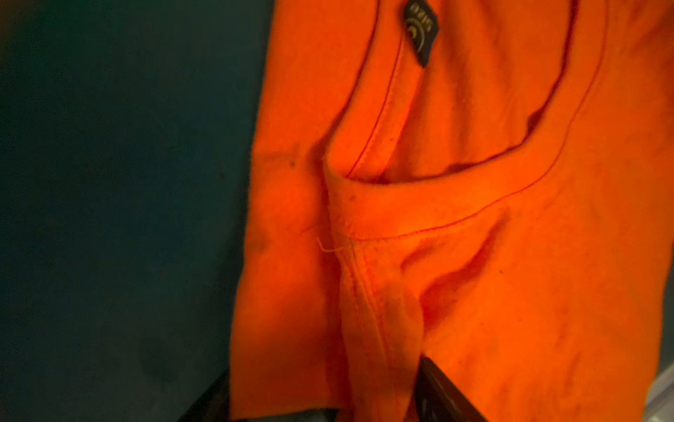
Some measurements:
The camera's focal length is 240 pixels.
Operator: Is the point at <396, 395> at less than 4.4 centimetres from the camera?
Robot: No.
Operator: what depth is the point at <607, 332> at
I need it in centimetres.
Robot: 11.7
Operator: How far away from the viewer does the point at <119, 54> sit (centimetres)?
Robot: 7.9
